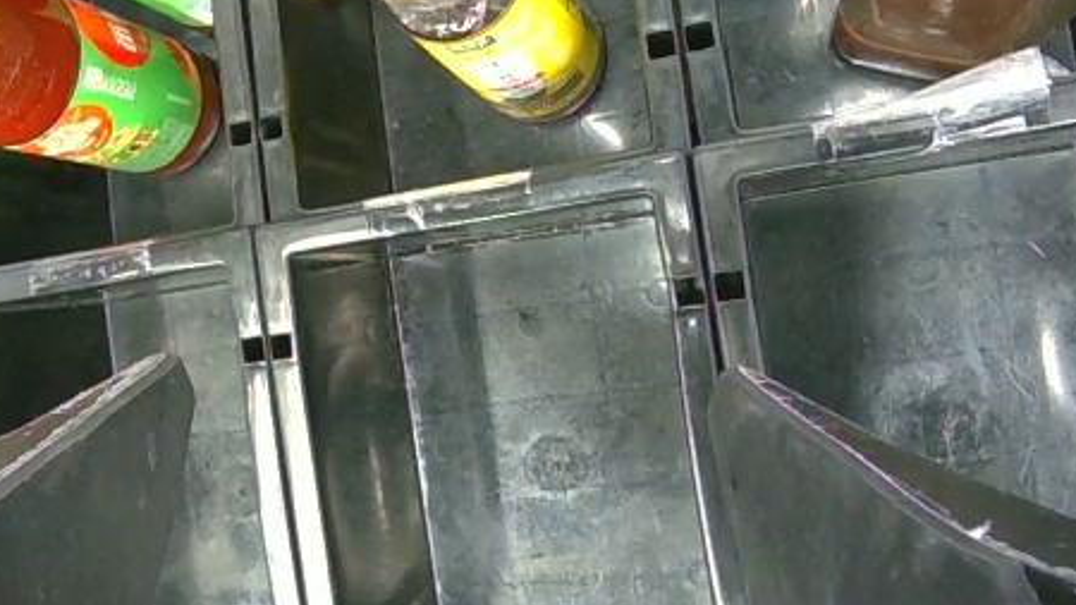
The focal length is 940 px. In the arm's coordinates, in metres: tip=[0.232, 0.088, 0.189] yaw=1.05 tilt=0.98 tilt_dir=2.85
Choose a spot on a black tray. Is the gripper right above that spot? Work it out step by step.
Black tray: pixel (467, 197)
Going straight down, the gripper lands at: (616, 363)
Offset right in the image ≈ -0.024 m
Offset up in the image ≈ 0.045 m
Image right, in the arm's axes = (cos(yaw), sin(yaw)) = (cos(1.05), sin(1.05)) = (0.498, 0.867)
Image up, in the arm's axes = (-sin(yaw), cos(yaw)) = (-0.867, 0.498)
Move = offset right * image right + offset up * image up = -0.024 * (0.498, 0.867) + 0.045 * (-0.867, 0.498) = (-0.051, 0.002) m
Goal = tip + move = (0.232, 0.088) + (-0.051, 0.002) = (0.181, 0.090) m
Length of the move = sqrt((-0.051)^2 + 0.002^2) = 0.051 m
Lined up (within 0.02 m)? 0.051 >= 0.02, so no
